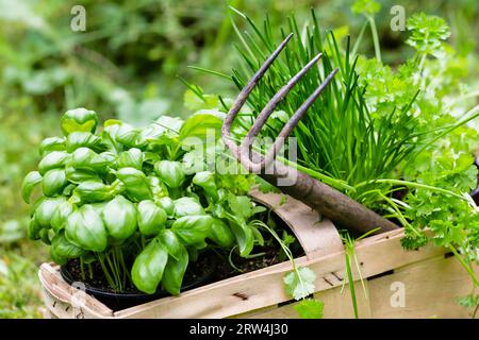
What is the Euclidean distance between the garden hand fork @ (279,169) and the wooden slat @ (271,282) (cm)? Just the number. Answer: 10.1
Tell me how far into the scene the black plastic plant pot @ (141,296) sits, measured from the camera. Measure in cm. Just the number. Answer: 87.8
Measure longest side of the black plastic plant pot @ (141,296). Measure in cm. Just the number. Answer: 12.4
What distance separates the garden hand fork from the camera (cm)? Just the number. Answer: 86.4
